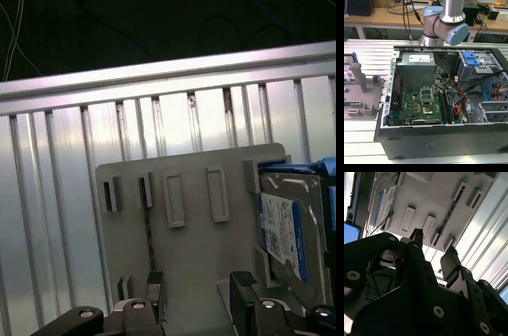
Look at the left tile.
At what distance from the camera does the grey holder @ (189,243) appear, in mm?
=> 318 mm.
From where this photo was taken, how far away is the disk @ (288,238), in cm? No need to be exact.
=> 23 cm.
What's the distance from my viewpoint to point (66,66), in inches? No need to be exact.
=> 46 in.
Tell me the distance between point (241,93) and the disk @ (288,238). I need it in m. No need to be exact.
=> 0.17 m.
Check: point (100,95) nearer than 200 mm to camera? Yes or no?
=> No.
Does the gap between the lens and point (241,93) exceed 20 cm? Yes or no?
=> Yes.
